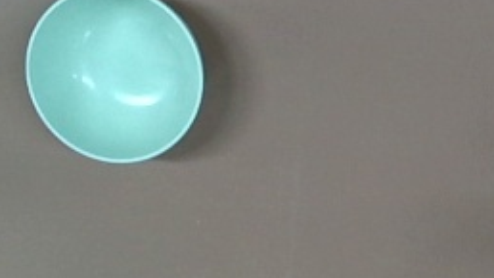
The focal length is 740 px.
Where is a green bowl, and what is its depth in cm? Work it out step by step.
Location: (112, 58)
Endpoints: (27, 73), (202, 73)
Span in pixels = 202 - 27 = 175 px
Actual span ~ 13.2 cm
Depth = focal length * actual span / span in pixels = 740 * 13.2 / 175 = 55.8 cm
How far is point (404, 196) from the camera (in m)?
0.61
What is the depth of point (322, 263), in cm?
63.0
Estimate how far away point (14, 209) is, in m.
0.64
